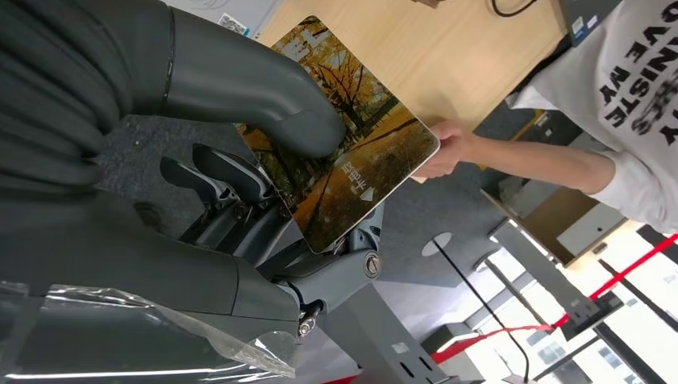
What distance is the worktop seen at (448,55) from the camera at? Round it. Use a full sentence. The distance between the lens and the worktop seen at (448,55) is 46 cm.
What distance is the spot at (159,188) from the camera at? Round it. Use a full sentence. The distance between the lens and the spot at (159,188) is 130 cm.
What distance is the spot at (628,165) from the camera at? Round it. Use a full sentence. The distance between the lens and the spot at (628,165) is 64 cm.
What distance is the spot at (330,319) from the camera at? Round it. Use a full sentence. The distance between the lens and the spot at (330,319) is 100 cm.
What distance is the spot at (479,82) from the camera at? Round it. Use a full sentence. The distance between the lens and the spot at (479,82) is 52 cm.
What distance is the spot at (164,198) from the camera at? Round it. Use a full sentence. The distance between the lens and the spot at (164,198) is 134 cm.
